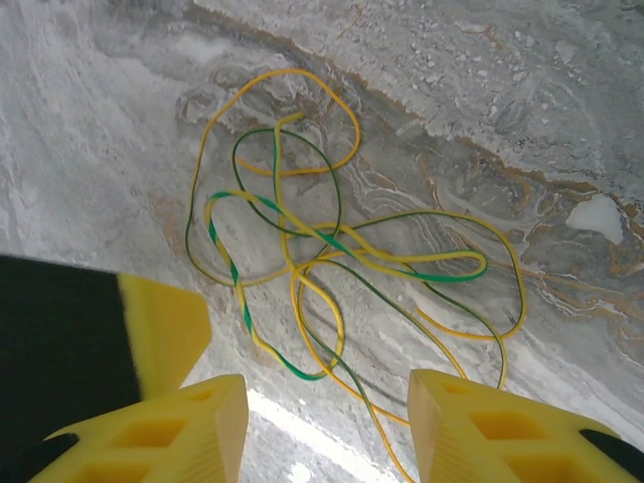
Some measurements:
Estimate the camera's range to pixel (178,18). The camera is 24.0 centimetres from pixel (178,18).
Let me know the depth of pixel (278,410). Close to 19.6 centimetres.
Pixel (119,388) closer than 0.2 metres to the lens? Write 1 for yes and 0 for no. 1
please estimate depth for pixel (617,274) The camera is 15.9 centimetres from pixel (617,274).
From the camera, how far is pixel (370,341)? 18.6 centimetres or so.
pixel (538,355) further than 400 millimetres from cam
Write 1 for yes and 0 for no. 0
